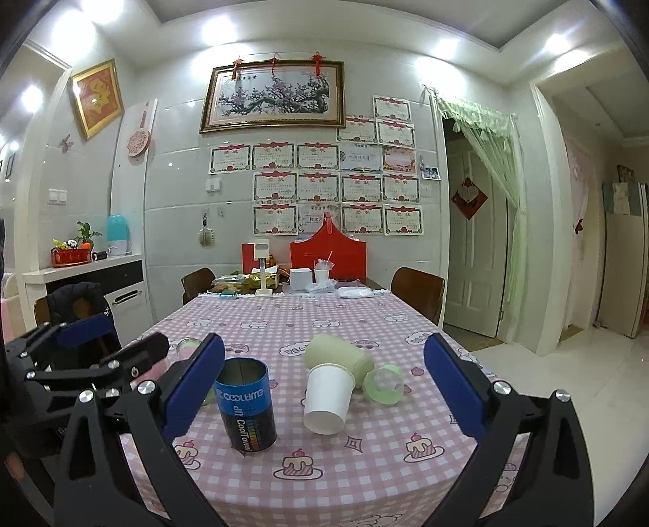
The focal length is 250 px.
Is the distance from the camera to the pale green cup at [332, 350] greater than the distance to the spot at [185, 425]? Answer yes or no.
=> yes
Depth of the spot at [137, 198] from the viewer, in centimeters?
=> about 135.2 cm
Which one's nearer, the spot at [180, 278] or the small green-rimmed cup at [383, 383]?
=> the small green-rimmed cup at [383, 383]
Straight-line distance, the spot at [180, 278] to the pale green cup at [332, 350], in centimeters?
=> about 145.4 cm
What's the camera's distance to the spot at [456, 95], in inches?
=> about 57.5 in
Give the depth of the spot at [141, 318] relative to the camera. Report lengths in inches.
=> about 52.9 in
